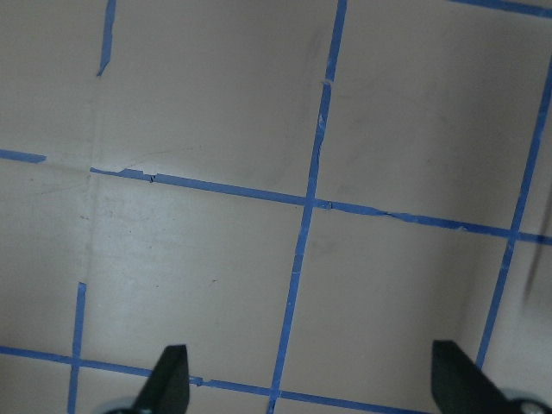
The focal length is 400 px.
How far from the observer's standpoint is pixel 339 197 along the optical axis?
0.45 m

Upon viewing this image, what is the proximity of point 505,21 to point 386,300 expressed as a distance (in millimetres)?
333

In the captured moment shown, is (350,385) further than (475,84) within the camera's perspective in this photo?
Yes

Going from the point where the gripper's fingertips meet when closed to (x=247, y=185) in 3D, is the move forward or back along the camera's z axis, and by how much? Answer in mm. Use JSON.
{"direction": "forward", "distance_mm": 292}

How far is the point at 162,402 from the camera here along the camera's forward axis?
0.371 ft

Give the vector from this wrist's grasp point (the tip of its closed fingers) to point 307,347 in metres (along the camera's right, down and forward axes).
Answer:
(0.021, 0.112, 0.321)

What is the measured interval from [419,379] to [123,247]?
38.9 cm

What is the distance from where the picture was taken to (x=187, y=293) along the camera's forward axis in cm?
47.2

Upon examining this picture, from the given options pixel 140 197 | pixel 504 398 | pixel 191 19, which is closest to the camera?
pixel 504 398

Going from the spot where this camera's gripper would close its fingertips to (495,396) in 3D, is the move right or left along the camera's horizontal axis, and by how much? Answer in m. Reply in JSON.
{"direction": "right", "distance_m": 0.049}

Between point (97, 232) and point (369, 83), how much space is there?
352 mm

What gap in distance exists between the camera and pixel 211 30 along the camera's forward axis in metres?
0.43

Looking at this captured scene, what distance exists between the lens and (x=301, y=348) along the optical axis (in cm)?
48.1

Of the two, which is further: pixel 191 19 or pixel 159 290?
pixel 159 290

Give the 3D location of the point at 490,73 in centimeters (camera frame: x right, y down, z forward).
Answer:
(22.7, -14.2, 43.1)

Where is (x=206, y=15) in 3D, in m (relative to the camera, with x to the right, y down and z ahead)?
(-0.079, -0.202, 0.424)

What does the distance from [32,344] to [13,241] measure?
12.9 centimetres

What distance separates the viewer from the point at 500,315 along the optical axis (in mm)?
472

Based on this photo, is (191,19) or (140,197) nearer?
(191,19)

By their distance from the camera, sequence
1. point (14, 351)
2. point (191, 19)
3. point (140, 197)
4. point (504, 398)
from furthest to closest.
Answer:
point (14, 351) → point (140, 197) → point (191, 19) → point (504, 398)

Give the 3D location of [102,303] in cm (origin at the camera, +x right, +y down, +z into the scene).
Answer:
(-21.3, 11.8, 47.4)

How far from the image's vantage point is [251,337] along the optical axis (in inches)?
18.87

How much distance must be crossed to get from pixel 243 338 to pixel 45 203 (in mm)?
279

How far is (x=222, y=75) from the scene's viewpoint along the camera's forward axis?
43.4cm

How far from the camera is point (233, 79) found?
1.426ft

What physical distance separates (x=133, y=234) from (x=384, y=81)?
331mm

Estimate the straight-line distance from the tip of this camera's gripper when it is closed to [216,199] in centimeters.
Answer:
31.4
